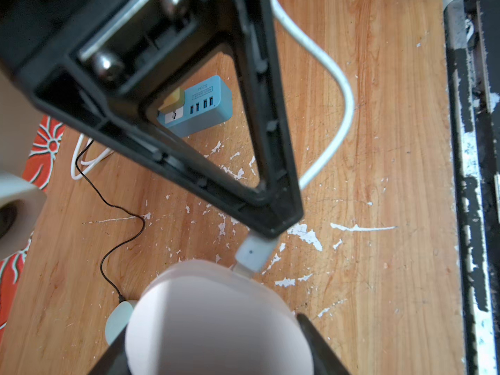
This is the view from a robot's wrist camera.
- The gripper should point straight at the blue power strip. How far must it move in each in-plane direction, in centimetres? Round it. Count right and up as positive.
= (-2, 4)
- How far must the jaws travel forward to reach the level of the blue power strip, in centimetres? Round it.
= 26
